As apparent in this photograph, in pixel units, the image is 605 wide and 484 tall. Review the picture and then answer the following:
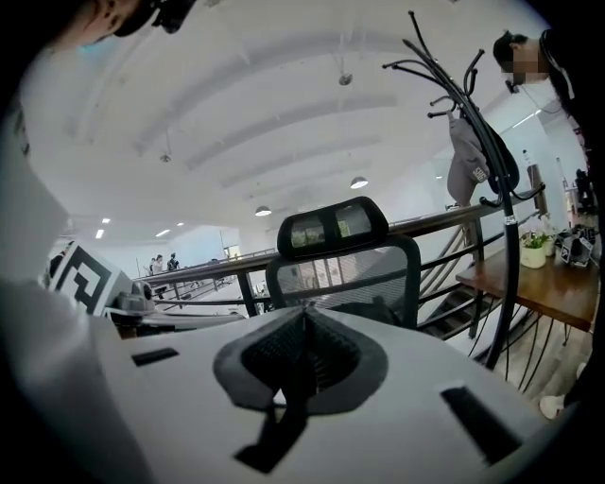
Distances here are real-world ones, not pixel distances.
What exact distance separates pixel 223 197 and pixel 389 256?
220.07 inches

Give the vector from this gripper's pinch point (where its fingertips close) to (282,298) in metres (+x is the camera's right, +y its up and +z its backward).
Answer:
(-0.075, -0.172, -0.389)

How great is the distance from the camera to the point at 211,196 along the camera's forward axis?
4375 mm

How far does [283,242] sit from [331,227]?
6.68 inches

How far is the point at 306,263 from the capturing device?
0.48m

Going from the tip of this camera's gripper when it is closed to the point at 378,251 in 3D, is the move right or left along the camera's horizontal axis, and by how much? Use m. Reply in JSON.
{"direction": "right", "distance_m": 0.239}

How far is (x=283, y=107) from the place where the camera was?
2177mm

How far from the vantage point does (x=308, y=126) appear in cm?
279.0

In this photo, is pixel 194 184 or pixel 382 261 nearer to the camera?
pixel 382 261

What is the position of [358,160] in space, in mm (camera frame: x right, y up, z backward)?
(1726, 2451, -4036)

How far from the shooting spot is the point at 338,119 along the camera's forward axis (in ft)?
8.66

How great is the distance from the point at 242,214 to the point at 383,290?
18.892ft

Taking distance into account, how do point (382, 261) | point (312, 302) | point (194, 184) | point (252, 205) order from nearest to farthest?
point (382, 261), point (312, 302), point (194, 184), point (252, 205)

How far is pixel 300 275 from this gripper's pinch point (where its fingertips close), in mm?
393

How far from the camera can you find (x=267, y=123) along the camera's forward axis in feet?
8.24

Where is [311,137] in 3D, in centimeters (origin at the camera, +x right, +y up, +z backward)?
(17.9, 252.2, -316.1)

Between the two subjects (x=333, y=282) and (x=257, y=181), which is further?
(x=257, y=181)

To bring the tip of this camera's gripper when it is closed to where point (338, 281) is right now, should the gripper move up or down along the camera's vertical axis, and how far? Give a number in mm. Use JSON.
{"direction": "down", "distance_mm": 93}

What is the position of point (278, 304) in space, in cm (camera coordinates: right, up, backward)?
(-9.5, -24.7, -48.5)

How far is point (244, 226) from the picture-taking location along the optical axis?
5.67 metres

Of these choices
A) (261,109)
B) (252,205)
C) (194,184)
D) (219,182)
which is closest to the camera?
(261,109)

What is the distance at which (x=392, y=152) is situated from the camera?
10.194 ft

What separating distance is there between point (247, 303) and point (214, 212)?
548.9 cm

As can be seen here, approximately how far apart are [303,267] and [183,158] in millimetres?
4136

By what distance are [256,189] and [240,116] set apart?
8.808 ft

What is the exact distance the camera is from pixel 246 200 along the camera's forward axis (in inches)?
197.01
